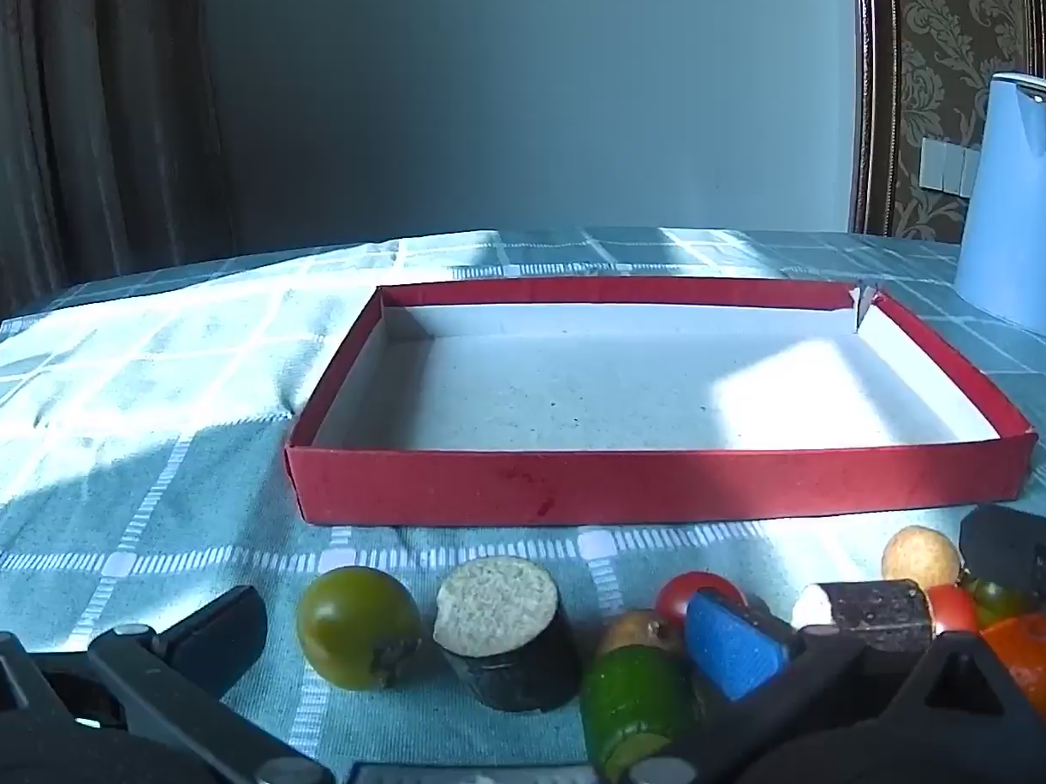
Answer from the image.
Can the hand, opened 5 centimetres, get around the large green tomato at (359, 626)?
A: No
B: Yes
=> B
I want to know how far the red cherry tomato at (673, 587) is from the large green tomato at (359, 626).
A: 36.1 centimetres
B: 8.7 centimetres
C: 17.8 centimetres
=> B
Estimate how far from the lens the red cherry tomato at (673, 587) is.
A: 9.2 centimetres
B: 17.2 centimetres
C: 2.6 centimetres
D: 4.9 centimetres
=> B
